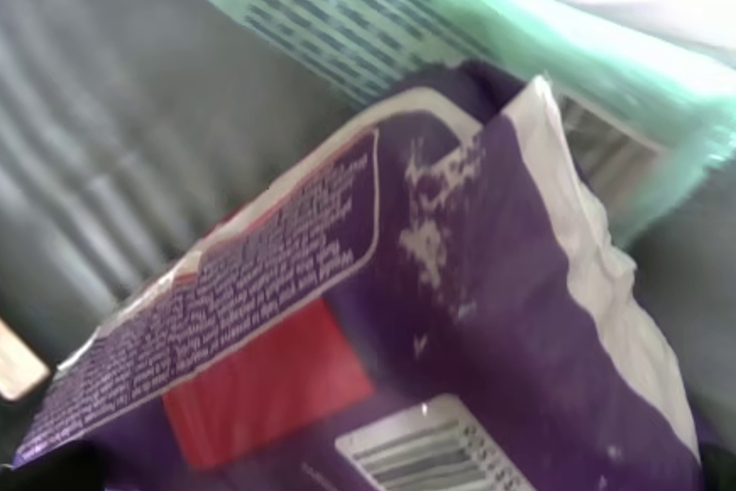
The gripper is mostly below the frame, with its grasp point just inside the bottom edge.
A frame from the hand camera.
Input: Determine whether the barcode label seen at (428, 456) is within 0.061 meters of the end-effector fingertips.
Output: yes
